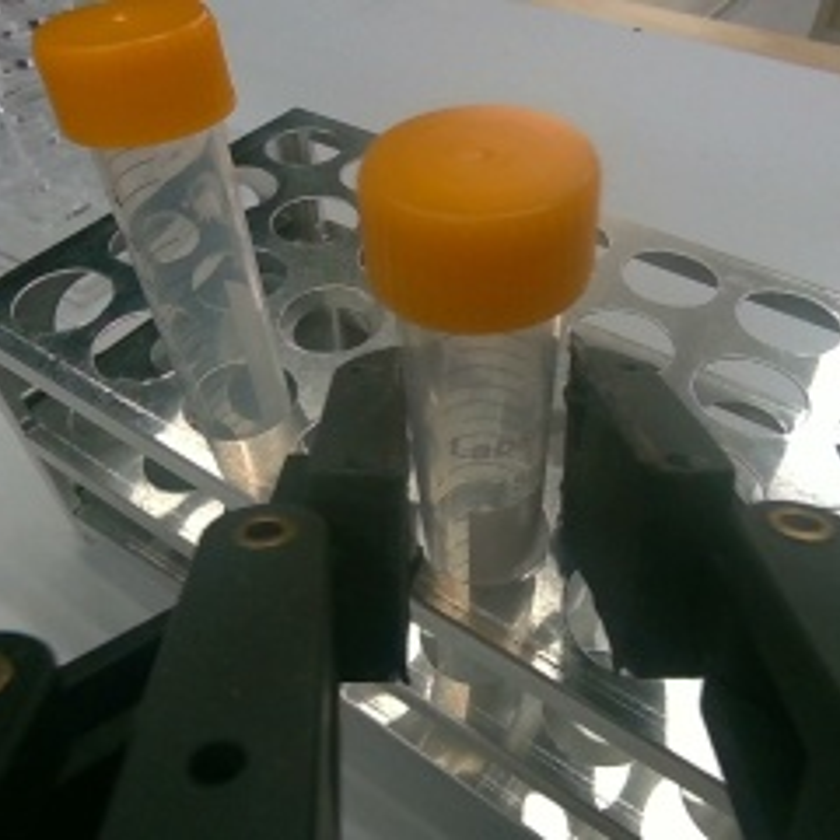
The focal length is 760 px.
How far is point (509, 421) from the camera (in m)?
0.08
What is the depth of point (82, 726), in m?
0.06
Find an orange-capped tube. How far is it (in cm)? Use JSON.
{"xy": [477, 187], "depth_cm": 6.1}
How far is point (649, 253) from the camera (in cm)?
15.4
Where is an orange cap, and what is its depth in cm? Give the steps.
Pixel: (131, 61)
Edges: (49, 93), (222, 49)
Size in pixels = √((222 − 49)² + (93 − 49)²) = 179 px
Real size ≈ 2.0 cm
Depth = focal length × real size ÷ size in pixels = 760 × 2.0 ÷ 179 = 8.5 cm
